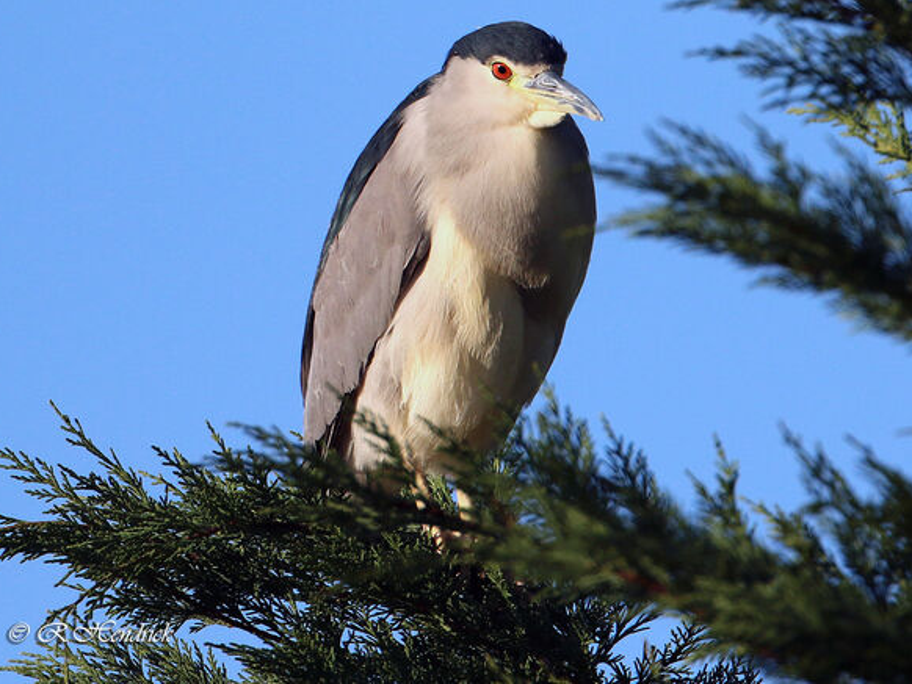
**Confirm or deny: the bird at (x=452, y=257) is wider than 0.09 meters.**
Yes

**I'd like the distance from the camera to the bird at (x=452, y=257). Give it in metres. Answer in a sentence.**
The depth is 1.40 meters.

